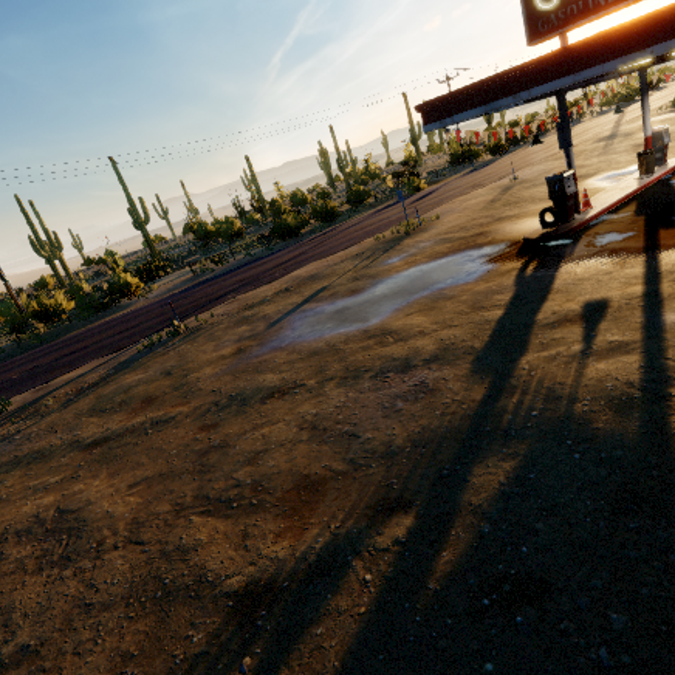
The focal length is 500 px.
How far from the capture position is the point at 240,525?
21.9 ft

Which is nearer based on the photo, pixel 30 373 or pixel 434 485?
pixel 434 485

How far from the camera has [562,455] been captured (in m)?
5.65

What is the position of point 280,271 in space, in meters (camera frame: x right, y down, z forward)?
(-2.50, -2.98, 23.33)

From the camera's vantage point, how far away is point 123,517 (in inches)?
309

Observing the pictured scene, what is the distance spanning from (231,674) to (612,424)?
5.05m

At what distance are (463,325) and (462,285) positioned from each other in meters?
3.15

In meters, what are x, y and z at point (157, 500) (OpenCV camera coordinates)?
(-2.82, 2.60, 8.01)

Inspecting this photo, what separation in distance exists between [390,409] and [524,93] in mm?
9255

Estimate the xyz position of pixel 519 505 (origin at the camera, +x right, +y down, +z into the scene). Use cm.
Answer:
(201, 186, 521)

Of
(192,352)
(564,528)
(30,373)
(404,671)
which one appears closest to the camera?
(404,671)

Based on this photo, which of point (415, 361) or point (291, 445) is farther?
point (415, 361)

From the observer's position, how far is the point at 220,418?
10238mm

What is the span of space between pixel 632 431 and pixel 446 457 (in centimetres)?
231

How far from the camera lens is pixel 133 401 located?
1298 centimetres

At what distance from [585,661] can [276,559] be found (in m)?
3.46

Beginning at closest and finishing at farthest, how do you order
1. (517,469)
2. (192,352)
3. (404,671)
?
(404,671) < (517,469) < (192,352)

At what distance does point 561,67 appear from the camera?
11.5 m

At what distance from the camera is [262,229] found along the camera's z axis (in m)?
50.0

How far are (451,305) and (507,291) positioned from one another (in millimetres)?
1371

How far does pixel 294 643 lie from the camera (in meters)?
4.65

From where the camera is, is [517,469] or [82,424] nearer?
[517,469]

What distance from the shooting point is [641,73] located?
18.4m
